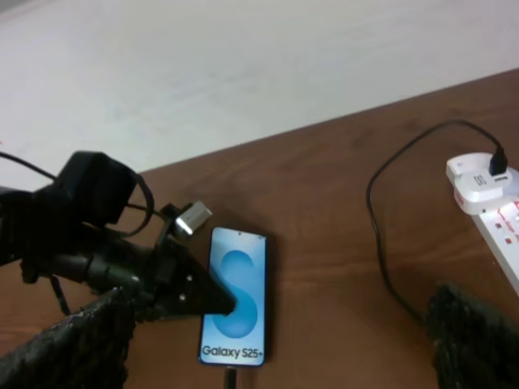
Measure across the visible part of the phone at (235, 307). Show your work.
Physical size ≈ 15.2 cm
Endpoints: (230, 365), (242, 231)
Size in the image = √((242 − 230)² + (365 − 231)²) = 135 px
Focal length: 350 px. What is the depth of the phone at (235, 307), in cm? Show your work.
Depth = focal length × physical size ÷ size in the image = 350 × 15.2 ÷ 135 = 39.4 cm
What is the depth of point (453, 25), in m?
0.563
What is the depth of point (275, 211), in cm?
56.7
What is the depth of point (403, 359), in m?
0.359
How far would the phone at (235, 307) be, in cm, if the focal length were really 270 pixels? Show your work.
Depth = focal length × physical size ÷ size in the image = 270 × 15.2 ÷ 135 = 30.4 cm
